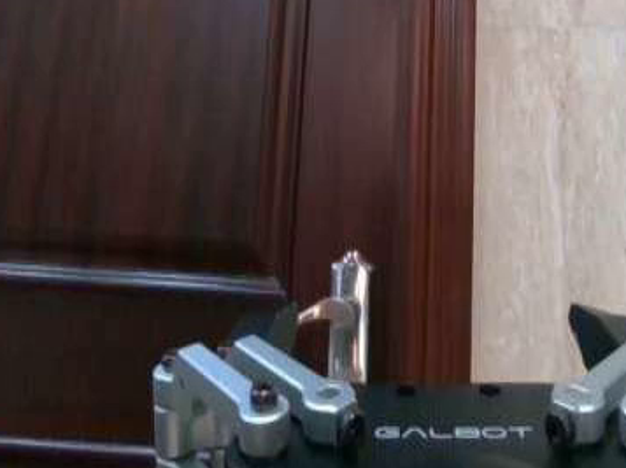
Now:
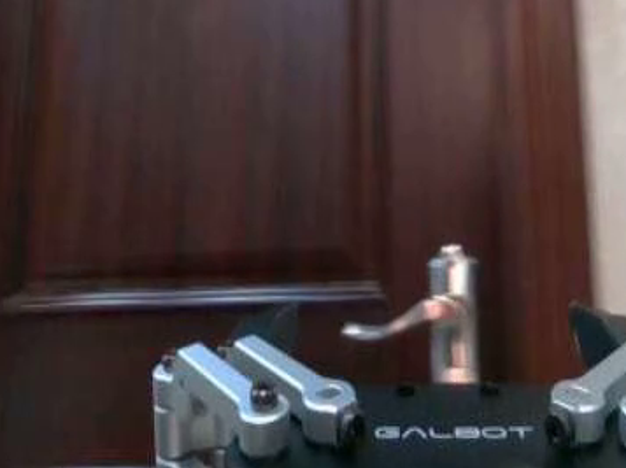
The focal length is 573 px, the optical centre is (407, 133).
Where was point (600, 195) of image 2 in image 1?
[484, 218]
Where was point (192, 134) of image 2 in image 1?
[110, 116]
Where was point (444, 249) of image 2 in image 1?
[347, 254]
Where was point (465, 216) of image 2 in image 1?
[363, 225]
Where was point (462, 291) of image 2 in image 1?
[358, 296]
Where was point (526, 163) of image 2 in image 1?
[418, 181]
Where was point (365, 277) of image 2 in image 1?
[269, 274]
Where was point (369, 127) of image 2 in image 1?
[283, 130]
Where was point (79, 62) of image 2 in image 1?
[1, 31]
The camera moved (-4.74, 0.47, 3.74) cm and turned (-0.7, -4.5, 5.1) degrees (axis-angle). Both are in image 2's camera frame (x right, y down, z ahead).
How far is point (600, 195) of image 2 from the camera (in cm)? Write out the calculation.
Same point in image 1: (484, 218)
Lens distortion: small, but non-square pixels can throw off triangulation
Depth by eye ~ 49.3 cm
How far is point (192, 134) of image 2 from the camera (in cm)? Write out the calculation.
Same point in image 1: (110, 116)
Lens distortion: small
Corrected for the turn = (110, 116) rotated by (0.7, 4.5, -5.1) degrees = (164, 133)
Parallax in x = 164 - 192 = -28 px
Pixels from centre = 164 - 407 = -243 px
Depth = (focal length * move right - pixels from centre * move ahead) / parallax = (573 * (-4.74) - (-243) * 3.74) / (-28) = (-2716.02 - (-908.82)) / (-28) = -1807.2 / (-28) = 64.5 cm
